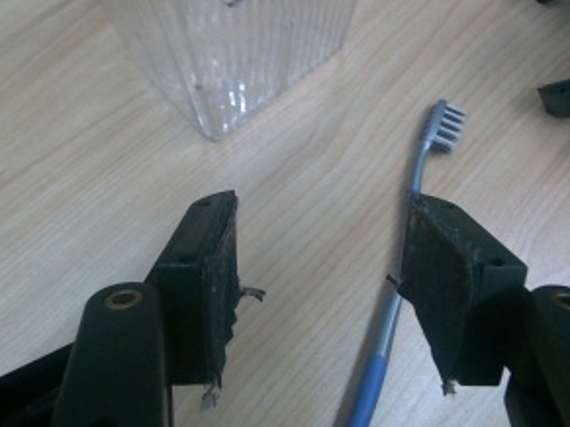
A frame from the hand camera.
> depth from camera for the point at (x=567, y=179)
223 mm
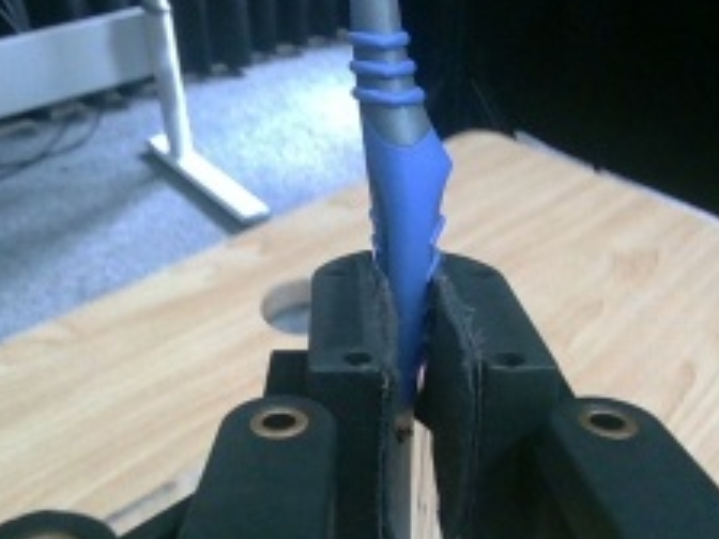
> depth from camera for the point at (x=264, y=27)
2424 mm
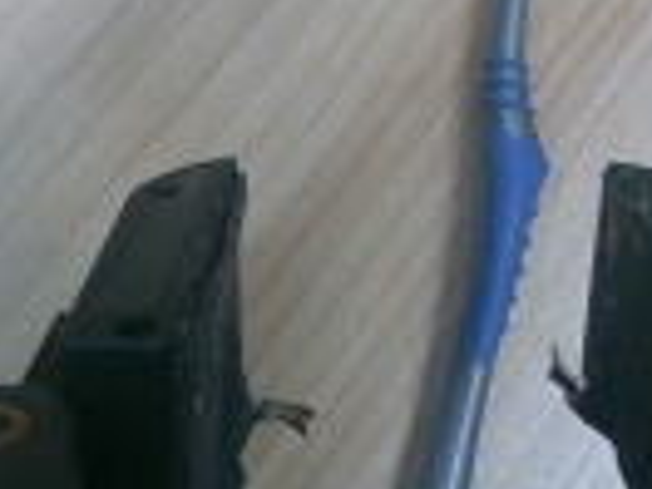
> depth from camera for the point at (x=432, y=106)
184 mm
